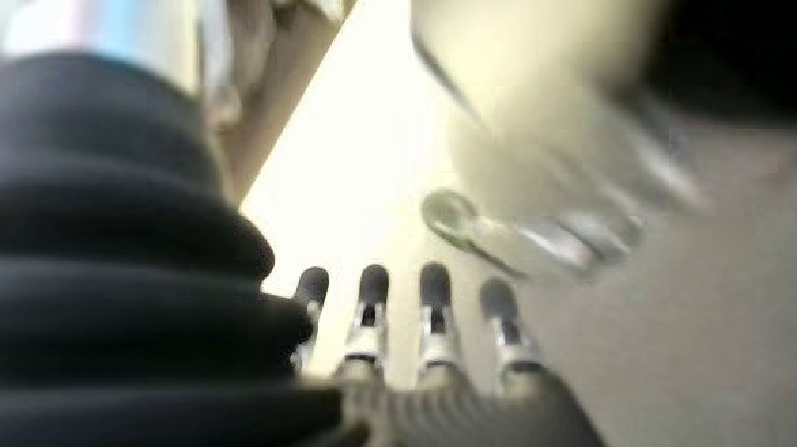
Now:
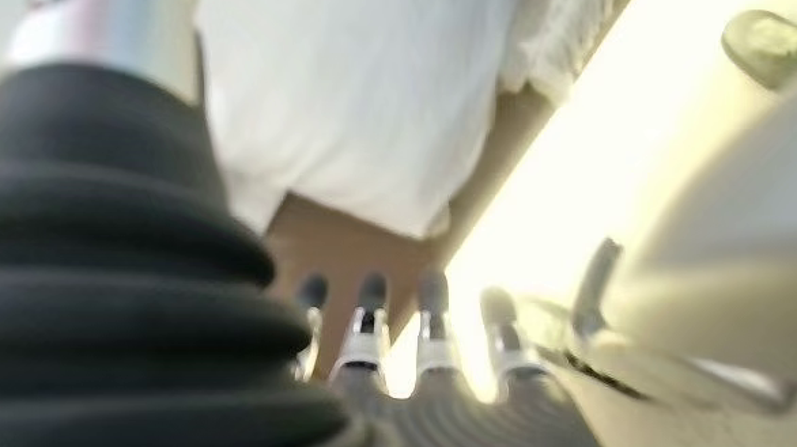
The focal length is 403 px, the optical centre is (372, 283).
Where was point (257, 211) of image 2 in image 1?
hidden
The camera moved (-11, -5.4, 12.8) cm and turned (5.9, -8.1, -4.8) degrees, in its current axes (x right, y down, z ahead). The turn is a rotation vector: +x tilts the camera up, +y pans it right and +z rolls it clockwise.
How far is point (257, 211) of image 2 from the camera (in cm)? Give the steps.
Same point in image 1: hidden, so can't triangulate
Depth: about 37.2 cm
